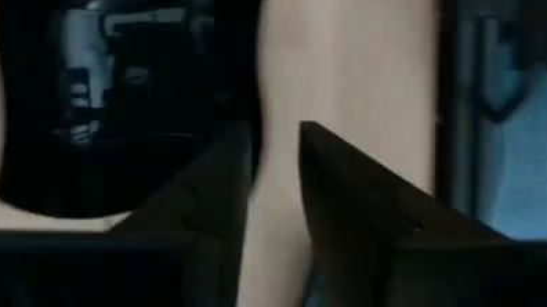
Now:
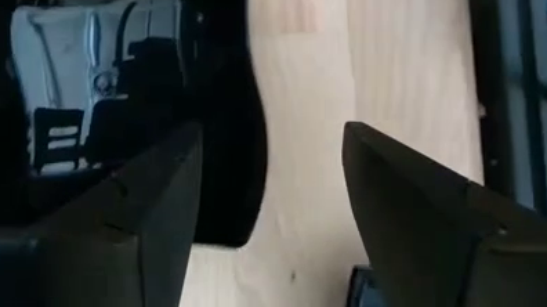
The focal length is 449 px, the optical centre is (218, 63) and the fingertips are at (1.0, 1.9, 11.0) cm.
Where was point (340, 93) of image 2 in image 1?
[324, 96]
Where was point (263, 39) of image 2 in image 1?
[266, 50]
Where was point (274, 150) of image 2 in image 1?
[268, 139]
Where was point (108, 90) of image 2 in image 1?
[140, 82]
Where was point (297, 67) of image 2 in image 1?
[292, 73]
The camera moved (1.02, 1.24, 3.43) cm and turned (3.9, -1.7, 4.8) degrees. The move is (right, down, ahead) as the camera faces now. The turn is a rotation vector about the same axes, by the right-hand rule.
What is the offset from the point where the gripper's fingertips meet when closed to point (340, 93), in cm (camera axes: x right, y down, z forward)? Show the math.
Same point in image 1: (324, 96)
Lens distortion: small
With the camera's turn undone = (324, 96) rotated by (-3.9, 1.7, -4.8) degrees = (343, 118)
Disparity in y = 118 - 93 = 25 px
Pixels from centre = 118 - 63 = 55 px
Depth = (focal length * move down - pixels from centre * move ahead) / disparity = (449 * 1.24 - 55 * 3.43) / 25 = (556.76 - 188.65) / 25 = 368.11 / 25 = 14.7 cm
Right of the camera = (x - centre x) * depth / focal length = (340 - 218) * 14.7 / 449 = 4.0 cm
Down from the camera = (y - centre y) * depth / focal length = (93 - 63) * 14.7 / 449 = 1.0 cm
From the fingertips = (right, down, depth) - fingertips = (4.0, 1.0, 14.7) - (1.0, 1.9, 11.0) = (3.0, -0.9, 3.7) cm
Between the fingers? no
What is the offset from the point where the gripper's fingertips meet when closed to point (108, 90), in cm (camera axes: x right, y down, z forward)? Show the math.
Same point in image 1: (140, 82)
Lens distortion: small
With the camera's turn undone = (140, 82) rotated by (-3.9, 1.7, -4.8) degrees = (156, 118)
Disparity in x = 156 - 108 = 48 px
Pixels from centre = 156 - 218 = -62 px
Depth = (focal length * move right - pixels from centre * move ahead) / disparity = (449 * 1.02 - (-62) * 3.43) / 48 = (457.98 - (-212.66)) / 48 = 670.64 / 48 = 14.0 cm
Right of the camera = (x - centre x) * depth / focal length = (108 - 218) * 14.0 / 449 = -3.4 cm
Down from the camera = (y - centre y) * depth / focal length = (90 - 63) * 14.0 / 449 = 0.8 cm
From the fingertips = (right, down, depth) - fingertips = (-3.4, 0.8, 14.0) - (1.0, 1.9, 11.0) = (-4.4, -1.1, 3.0) cm
Between the fingers? no
